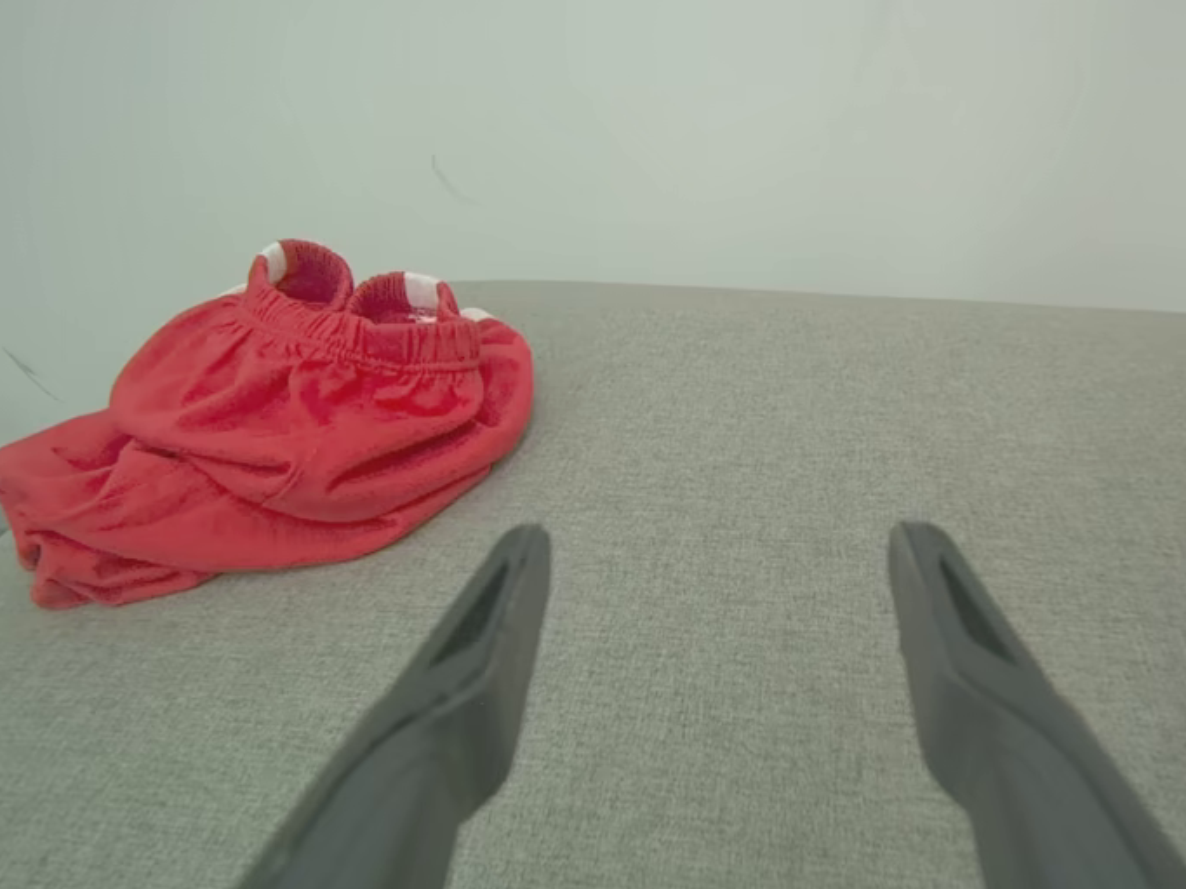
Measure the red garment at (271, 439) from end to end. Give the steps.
True size ≈ 17.0 cm
Edges: (45, 605), (456, 304)
Size in pixels = √((456 - 45)² + (605 - 304)²) = 509 px
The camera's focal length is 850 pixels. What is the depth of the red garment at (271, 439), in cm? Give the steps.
Distance from the camera = focal length · true size / size in pixels = 850 · 17.0 / 509 = 28.4 cm
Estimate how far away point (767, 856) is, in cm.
19.3
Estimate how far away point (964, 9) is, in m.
0.53
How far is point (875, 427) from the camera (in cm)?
32.5
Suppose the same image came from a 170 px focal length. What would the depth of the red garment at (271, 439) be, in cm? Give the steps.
Distance from the camera = focal length · true size / size in pixels = 170 · 17.0 / 509 = 5.7 cm
